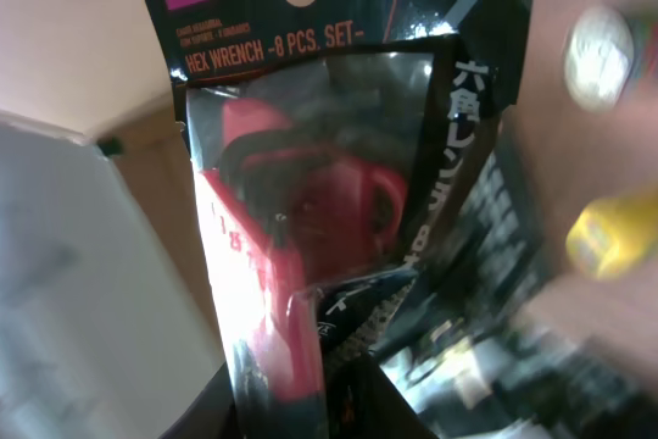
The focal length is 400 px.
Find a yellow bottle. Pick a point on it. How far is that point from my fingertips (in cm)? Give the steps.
Where the fingertips would meet: pixel (302, 363), depth ~ 9.5 cm
Yellow bottle: pixel (630, 227), depth ~ 34.0 cm
Ahead = object depth - fingertip depth = 34.0 - 9.5 = 24.5 cm
Right of the fingertips ~ 28.4 cm
Down from the fingertips ~ -2.7 cm
Total distance = sqrt(ahead**2 + right**2 + down**2) = sqrt(24.5**2 + 28.4**2 + (-2.7)**2) = 37.6 cm
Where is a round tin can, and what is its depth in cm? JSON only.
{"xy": [619, 43], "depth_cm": 32.3}
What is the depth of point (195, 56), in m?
0.080
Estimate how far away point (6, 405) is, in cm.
236.2
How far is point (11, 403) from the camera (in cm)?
237.0
